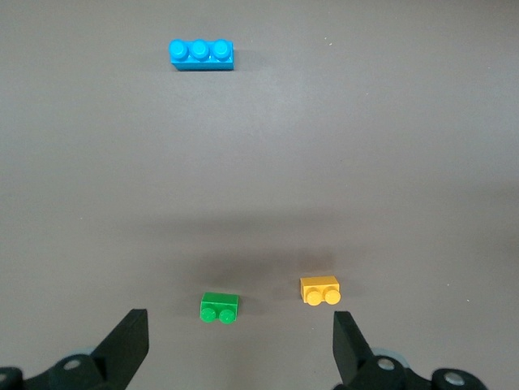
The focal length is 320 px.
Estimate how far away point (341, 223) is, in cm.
56.1
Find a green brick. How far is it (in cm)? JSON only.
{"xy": [216, 305], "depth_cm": 53.3}
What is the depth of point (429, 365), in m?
0.614
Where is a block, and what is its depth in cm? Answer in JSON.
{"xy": [199, 54], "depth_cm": 46.1}
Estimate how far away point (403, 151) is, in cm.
54.4
